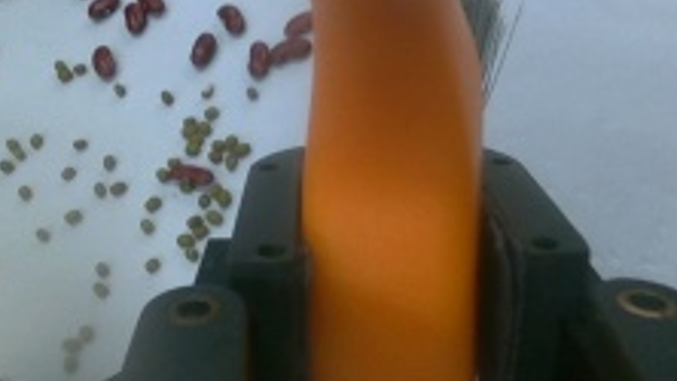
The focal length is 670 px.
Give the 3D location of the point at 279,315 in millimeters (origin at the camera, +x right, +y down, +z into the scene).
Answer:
(-7, 14, 77)

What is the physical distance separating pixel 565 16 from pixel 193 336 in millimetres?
202

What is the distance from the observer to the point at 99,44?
269 mm

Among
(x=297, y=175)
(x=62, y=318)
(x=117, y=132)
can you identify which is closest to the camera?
(x=297, y=175)

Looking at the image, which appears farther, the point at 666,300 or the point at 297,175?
the point at 297,175

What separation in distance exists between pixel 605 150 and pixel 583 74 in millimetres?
29

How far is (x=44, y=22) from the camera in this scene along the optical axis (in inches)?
11.11

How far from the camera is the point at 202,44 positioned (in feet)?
0.825

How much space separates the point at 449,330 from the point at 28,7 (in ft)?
0.902

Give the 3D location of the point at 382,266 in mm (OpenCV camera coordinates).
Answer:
(5, 9, 81)

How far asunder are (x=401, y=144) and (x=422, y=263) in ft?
0.049

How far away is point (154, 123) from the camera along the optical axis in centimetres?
24.5

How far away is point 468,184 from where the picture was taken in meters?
0.087

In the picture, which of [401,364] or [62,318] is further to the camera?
[62,318]

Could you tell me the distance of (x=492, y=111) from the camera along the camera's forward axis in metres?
0.219

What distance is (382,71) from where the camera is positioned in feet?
0.276

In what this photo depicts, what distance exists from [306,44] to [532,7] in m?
0.082

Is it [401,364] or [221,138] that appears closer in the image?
[401,364]

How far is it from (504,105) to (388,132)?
145 millimetres

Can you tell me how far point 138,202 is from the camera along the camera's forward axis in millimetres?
231

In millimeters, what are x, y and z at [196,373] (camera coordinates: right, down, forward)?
(-13, 17, 61)

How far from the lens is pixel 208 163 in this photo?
23.2 centimetres

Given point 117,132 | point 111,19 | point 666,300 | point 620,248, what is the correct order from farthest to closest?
point 111,19, point 117,132, point 620,248, point 666,300
